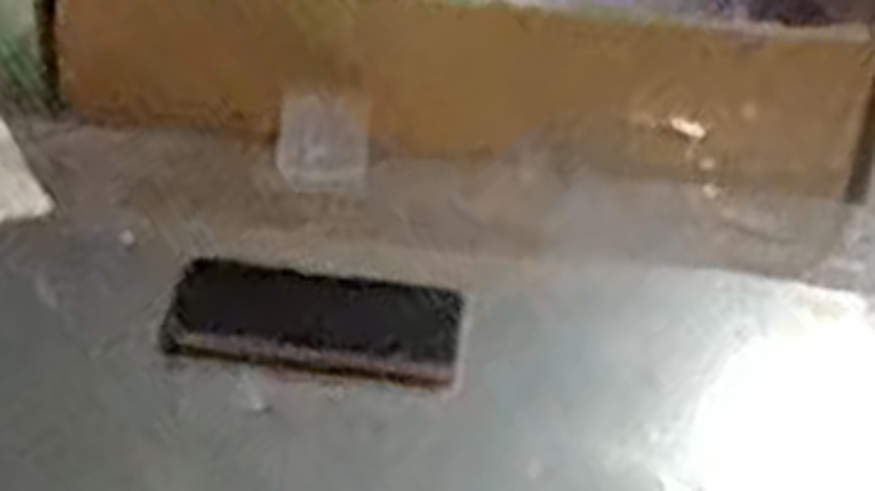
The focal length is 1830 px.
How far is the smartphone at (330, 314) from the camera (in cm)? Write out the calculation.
Edges: (168, 303), (459, 343)
Real size across the view ≈ 16.9 cm
Apparent size = √((459 - 168)² + (343 - 303)²) = 294 px
Depth = focal length × real size / apparent size = 1830 × 16.9 / 294 = 105.2 cm
